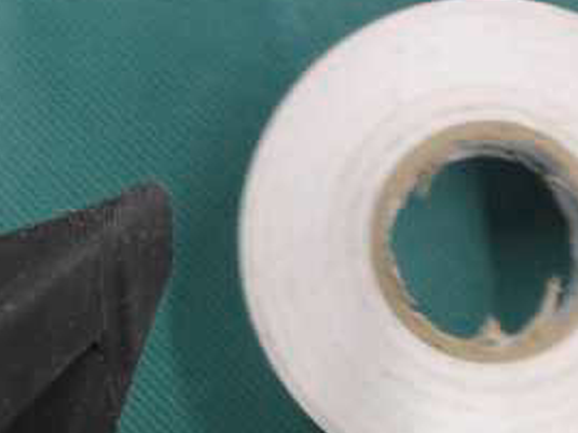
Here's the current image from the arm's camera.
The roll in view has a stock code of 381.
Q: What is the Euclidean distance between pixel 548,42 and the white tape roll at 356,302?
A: About 5 cm.
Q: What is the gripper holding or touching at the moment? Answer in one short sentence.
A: The gripper doesn't appear to be holding or touching anything.
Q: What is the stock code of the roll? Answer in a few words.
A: Stock code 381
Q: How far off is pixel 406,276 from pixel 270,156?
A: About 3 cm.
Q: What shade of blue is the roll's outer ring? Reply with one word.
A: White
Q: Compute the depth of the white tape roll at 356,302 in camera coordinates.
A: About 21 cm.
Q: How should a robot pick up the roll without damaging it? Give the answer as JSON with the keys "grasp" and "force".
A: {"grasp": "pinch the ring wall with one finger in the centre hole and one outside", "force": "gentle to moderate"}
